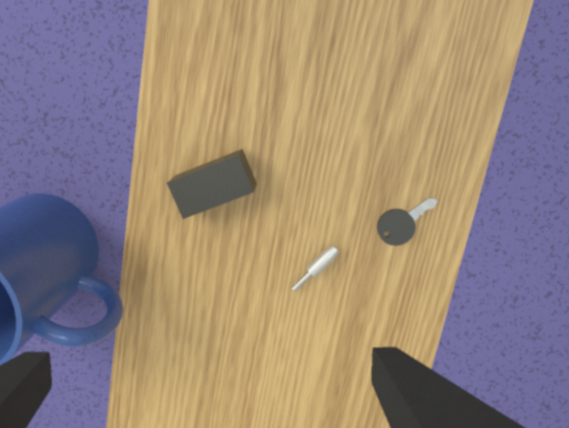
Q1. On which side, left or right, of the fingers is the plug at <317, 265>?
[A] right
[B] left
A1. A

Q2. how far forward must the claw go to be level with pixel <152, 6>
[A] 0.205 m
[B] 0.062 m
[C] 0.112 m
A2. A

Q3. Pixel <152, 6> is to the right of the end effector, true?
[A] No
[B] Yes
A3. A

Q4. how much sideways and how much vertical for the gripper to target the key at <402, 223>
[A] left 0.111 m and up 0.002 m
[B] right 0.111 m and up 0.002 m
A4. B

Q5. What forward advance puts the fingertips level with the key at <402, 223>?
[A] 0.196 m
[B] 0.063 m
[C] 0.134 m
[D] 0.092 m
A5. A

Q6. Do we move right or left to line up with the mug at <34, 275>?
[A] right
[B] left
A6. B

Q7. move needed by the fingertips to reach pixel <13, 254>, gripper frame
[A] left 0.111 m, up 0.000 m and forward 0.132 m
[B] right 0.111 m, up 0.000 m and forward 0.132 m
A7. A

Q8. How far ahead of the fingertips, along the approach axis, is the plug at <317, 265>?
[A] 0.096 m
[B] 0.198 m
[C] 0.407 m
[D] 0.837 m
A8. B

